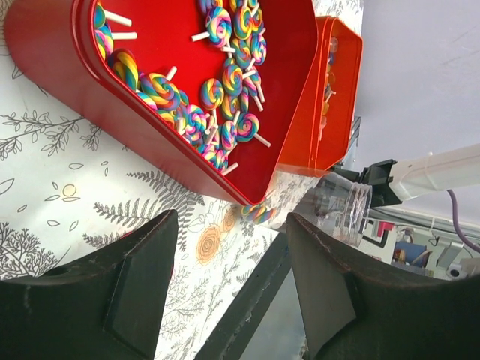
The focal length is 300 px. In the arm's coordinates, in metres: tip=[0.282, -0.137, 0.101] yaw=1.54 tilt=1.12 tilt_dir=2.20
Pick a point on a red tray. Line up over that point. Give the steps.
Red tray: pixel (49, 33)
Going straight down, the gripper lands at: (120, 189)
Error right in the image ≈ -0.053 m
Error up in the image ≈ 0.081 m
Image right, in the arm's axes = (cos(yaw), sin(yaw)) = (cos(1.54), sin(1.54)) = (0.031, 1.000)
Image up, in the arm's axes = (-sin(yaw), cos(yaw)) = (-1.000, 0.031)
Move = error right · image right + error up · image up = -0.053 · (0.031, 1.000) + 0.081 · (-1.000, 0.031) = (-0.083, -0.050) m
Target = tip + move = (0.282, -0.137) + (-0.083, -0.050) = (0.199, -0.187) m
Length of the move = √((-0.083)² + (-0.050)²) = 0.097 m
Lined up to begin with (within 0.02 m)? 0.097 ≥ 0.02, so no
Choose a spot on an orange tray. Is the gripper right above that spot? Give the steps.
Orange tray: pixel (305, 155)
Going straight down, the gripper lands at: (120, 189)
Error right in the image ≈ 0.224 m
Error up in the image ≈ -0.010 m (measured parallel to the ground, though from here the point appears above the landing spot)
Image right, in the arm's axes = (cos(yaw), sin(yaw)) = (cos(1.54), sin(1.54)) = (0.031, 1.000)
Image up, in the arm's axes = (-sin(yaw), cos(yaw)) = (-1.000, 0.031)
Move = error right · image right + error up · image up = 0.224 · (0.031, 1.000) + (-0.010) · (-1.000, 0.031) = (0.017, 0.224) m
Target = tip + move = (0.282, -0.137) + (0.017, 0.224) = (0.299, 0.087) m
Length of the move = √(0.017² + 0.224²) = 0.225 m
Lined up (within 0.02 m)? 0.225 ≥ 0.02, so no
